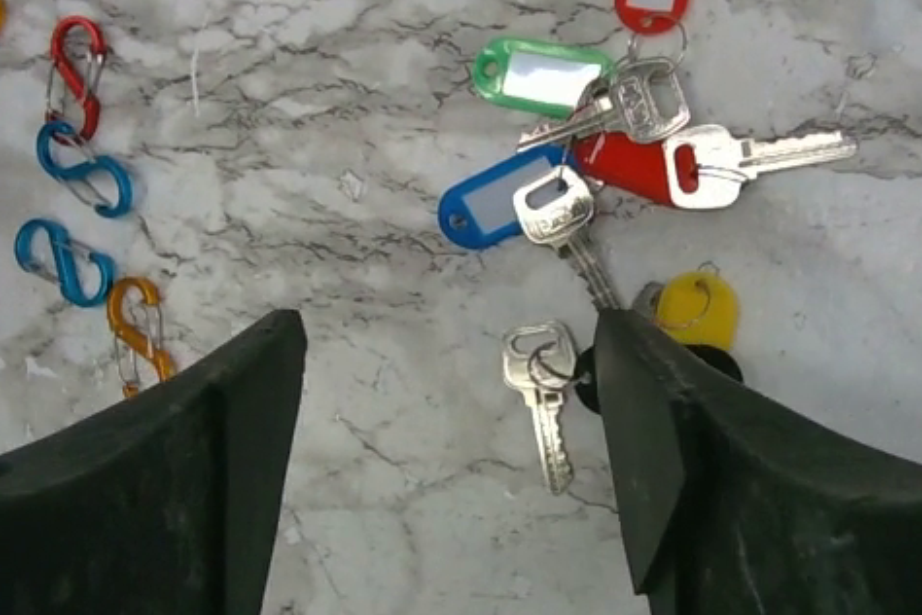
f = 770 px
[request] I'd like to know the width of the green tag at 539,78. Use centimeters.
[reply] roughly 2.2 cm
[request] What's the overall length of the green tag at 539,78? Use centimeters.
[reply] roughly 3.8 cm
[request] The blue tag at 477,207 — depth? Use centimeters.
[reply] roughly 24.5 cm
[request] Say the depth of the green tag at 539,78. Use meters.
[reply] roughly 0.242 m
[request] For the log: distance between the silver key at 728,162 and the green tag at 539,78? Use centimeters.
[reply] roughly 6.4 cm
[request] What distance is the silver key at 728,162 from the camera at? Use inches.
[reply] roughly 8.7 in
